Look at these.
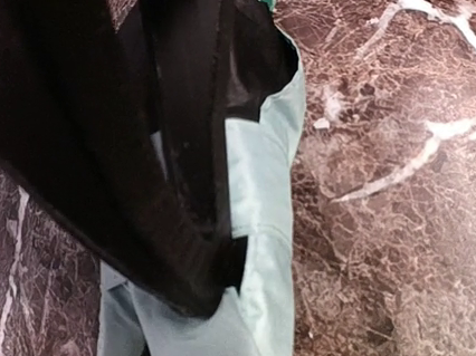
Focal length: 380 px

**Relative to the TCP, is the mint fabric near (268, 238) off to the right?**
yes

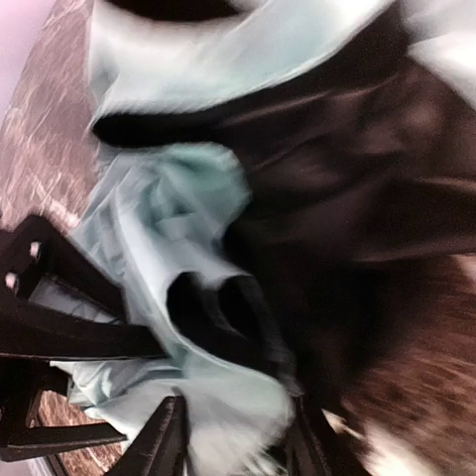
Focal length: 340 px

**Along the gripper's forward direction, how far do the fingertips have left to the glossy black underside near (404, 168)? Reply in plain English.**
Along the gripper's pointing direction, the glossy black underside near (404, 168) lies ahead of the fingertips by 4.4cm.

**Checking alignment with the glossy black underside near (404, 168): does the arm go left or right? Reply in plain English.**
Measured against the claw, the glossy black underside near (404, 168) lies right.

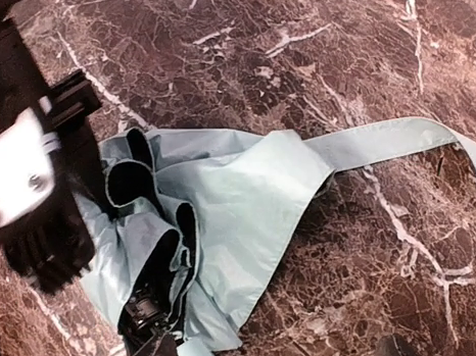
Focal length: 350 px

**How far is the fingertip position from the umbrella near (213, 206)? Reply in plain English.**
The Euclidean distance from the gripper fingertips to the umbrella near (213, 206) is 11.4cm.

